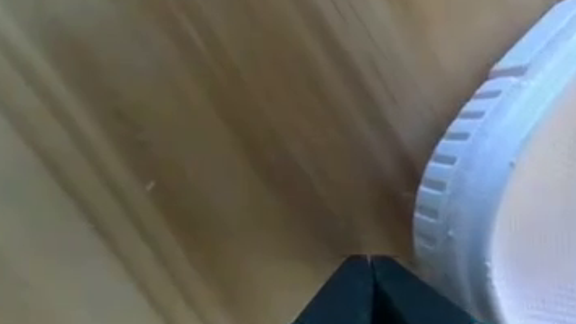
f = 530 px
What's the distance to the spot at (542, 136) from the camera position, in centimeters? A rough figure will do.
It's 11 centimeters away.
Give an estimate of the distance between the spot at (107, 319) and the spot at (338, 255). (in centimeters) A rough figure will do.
Estimated: 5 centimeters.
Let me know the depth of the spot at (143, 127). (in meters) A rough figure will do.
The spot at (143, 127) sits about 0.10 meters away.
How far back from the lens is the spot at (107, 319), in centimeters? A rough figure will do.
Estimated at 11 centimeters.
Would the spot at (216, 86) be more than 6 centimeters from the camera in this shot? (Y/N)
Y
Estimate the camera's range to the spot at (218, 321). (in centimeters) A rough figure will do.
The depth is 11 centimeters.
